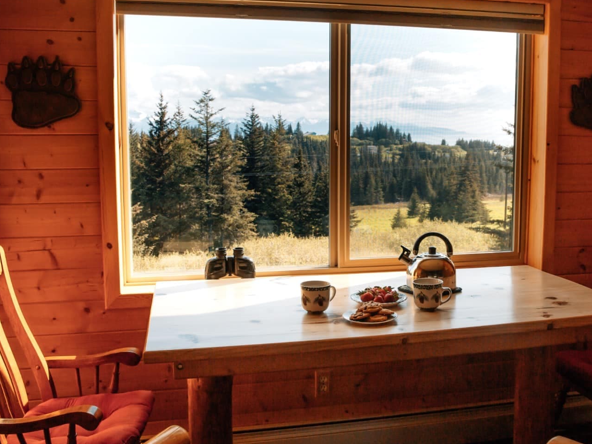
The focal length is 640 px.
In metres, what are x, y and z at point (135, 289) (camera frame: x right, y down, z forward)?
(-0.68, 0.29, 2.88)

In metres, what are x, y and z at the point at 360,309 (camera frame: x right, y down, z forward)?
(0.22, 0.30, 2.21)

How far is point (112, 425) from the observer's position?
2260 millimetres

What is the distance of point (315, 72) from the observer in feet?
9.79

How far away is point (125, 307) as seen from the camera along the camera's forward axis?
284cm

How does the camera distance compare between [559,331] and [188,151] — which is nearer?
[559,331]

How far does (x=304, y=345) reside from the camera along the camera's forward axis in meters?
2.00

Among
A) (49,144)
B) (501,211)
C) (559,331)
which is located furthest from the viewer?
(501,211)

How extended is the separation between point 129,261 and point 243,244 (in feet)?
1.64

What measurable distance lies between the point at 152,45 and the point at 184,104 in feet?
0.93

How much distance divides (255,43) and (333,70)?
1.23 feet

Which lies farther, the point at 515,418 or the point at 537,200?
the point at 537,200

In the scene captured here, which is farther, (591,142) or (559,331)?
(591,142)

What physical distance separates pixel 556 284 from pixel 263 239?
133 centimetres

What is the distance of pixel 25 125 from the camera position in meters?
2.71

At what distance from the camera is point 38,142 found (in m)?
2.73

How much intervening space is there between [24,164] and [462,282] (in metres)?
1.86

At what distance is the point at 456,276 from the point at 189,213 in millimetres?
1227

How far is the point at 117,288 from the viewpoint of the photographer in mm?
2827

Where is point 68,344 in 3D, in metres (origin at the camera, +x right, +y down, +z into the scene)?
(-0.94, 0.51, 2.85)

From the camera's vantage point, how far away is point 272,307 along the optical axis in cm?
238

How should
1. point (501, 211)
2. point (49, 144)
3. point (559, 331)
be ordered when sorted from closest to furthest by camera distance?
point (559, 331)
point (49, 144)
point (501, 211)

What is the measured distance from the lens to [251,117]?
2982 mm
